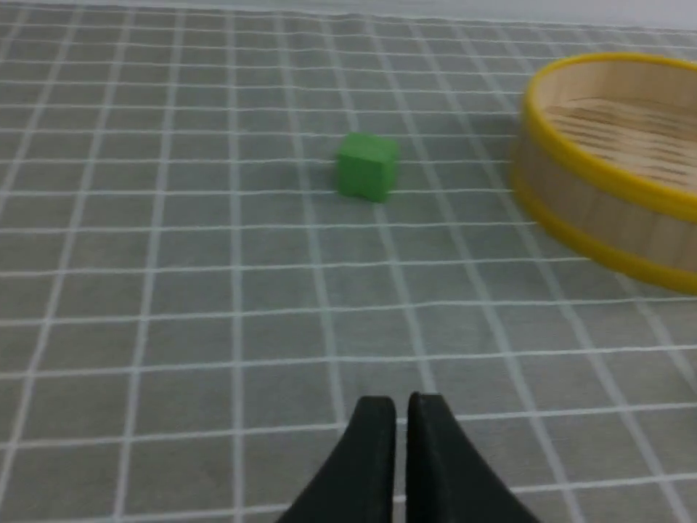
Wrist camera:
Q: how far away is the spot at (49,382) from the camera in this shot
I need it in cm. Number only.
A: 31.4
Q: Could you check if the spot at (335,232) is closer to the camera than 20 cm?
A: no
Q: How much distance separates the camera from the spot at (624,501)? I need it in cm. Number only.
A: 28.3
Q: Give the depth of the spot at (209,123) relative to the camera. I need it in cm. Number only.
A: 50.7
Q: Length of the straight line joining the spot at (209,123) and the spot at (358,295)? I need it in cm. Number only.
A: 21.4
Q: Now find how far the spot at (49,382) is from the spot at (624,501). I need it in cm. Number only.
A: 26.7
